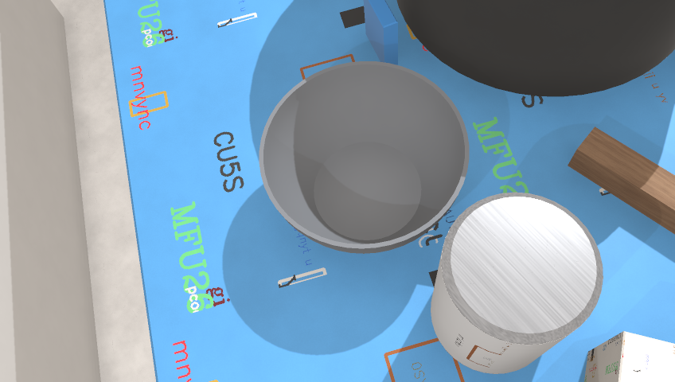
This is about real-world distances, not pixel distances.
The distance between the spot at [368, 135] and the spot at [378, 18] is 8.0 centimetres.
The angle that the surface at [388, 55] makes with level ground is 90°.
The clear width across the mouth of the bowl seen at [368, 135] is 12.0 centimetres.
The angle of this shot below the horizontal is 66°.
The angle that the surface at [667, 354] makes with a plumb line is 90°.
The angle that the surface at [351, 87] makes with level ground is 74°.
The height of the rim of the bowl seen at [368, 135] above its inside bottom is 6.0 centimetres.
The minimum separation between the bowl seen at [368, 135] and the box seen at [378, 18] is 4.0 centimetres.
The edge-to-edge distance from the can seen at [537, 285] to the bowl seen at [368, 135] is 1.5 centimetres.
